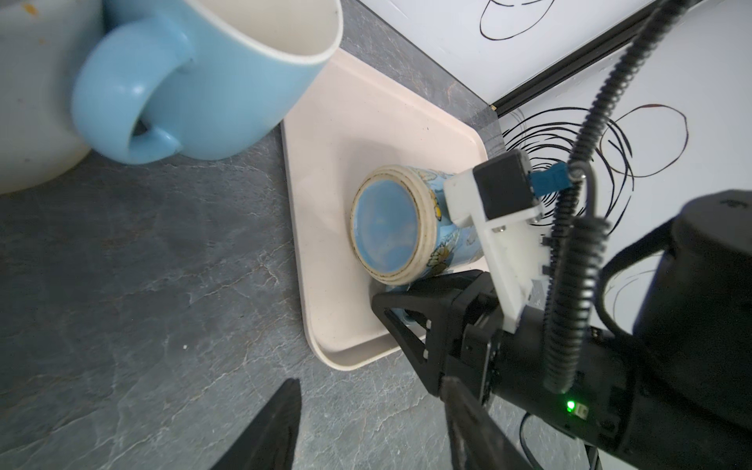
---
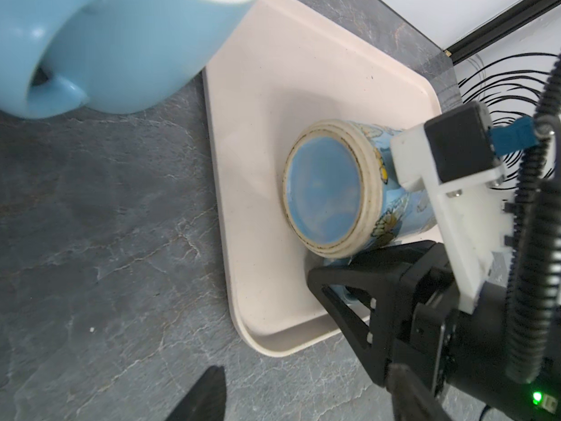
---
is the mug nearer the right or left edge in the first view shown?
left
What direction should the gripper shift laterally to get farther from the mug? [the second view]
right
